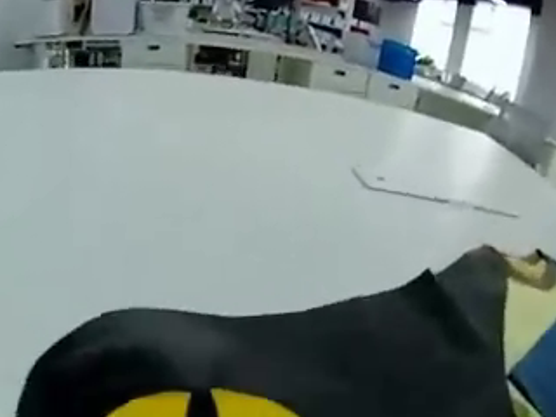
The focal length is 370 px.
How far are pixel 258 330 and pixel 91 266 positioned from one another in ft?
0.385

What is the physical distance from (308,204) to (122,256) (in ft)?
0.616

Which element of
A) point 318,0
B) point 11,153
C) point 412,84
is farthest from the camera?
point 318,0

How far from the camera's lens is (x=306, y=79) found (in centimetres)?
235.6

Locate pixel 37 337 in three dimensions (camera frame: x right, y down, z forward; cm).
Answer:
(-12.6, 6.9, 15.6)

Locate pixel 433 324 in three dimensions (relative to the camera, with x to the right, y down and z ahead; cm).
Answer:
(11.4, 7.8, 23.6)

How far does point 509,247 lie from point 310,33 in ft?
19.306

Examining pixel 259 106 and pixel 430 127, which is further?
pixel 430 127

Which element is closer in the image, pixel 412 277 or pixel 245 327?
pixel 245 327

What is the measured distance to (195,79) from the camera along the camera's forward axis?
0.833 m

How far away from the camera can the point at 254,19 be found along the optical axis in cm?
544.0

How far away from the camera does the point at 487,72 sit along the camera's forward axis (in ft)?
16.415

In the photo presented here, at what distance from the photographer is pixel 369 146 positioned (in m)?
0.588

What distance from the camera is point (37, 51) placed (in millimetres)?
1993

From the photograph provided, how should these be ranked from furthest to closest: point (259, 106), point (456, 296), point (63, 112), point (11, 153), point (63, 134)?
point (259, 106) > point (63, 112) > point (63, 134) > point (11, 153) > point (456, 296)

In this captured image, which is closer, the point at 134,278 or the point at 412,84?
the point at 134,278

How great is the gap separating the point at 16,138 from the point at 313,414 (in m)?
0.461

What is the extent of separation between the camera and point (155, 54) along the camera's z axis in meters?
2.005

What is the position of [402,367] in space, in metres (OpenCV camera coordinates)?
(0.079, 0.091, 0.197)

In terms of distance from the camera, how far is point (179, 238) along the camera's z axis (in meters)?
0.265

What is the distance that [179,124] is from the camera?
0.502 meters

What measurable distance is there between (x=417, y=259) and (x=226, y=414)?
0.263 m

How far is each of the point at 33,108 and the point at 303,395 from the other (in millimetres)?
595
